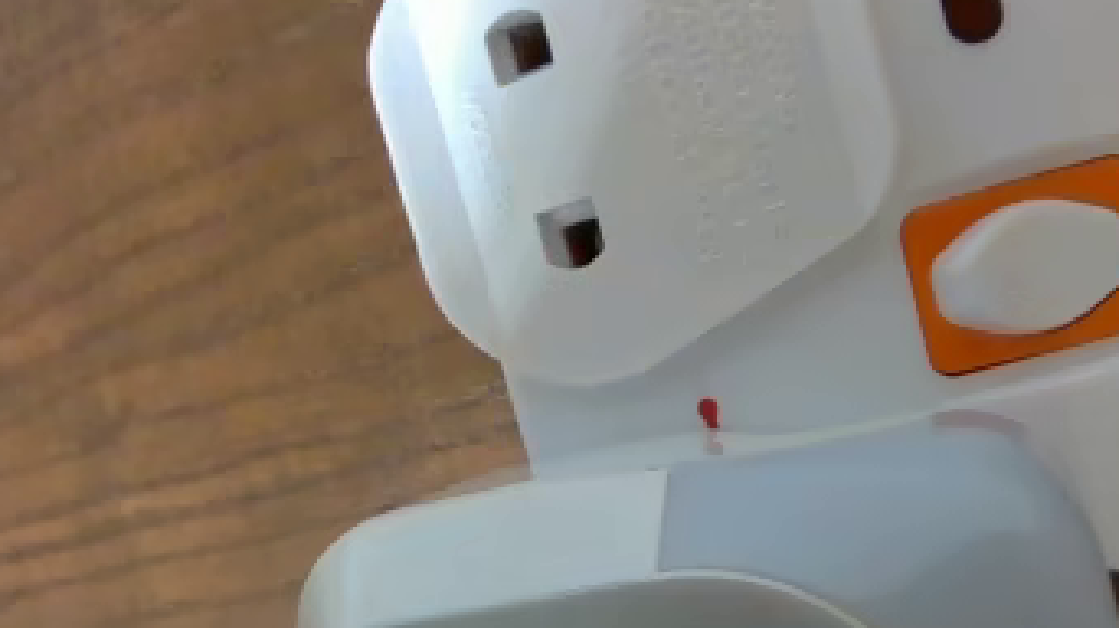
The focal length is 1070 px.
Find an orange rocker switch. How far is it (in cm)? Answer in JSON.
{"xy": [1032, 269], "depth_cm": 9.4}
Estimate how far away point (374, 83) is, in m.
0.102
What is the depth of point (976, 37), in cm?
9.1
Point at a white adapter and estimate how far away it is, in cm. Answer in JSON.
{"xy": [763, 106], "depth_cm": 9.3}
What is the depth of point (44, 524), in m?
0.172
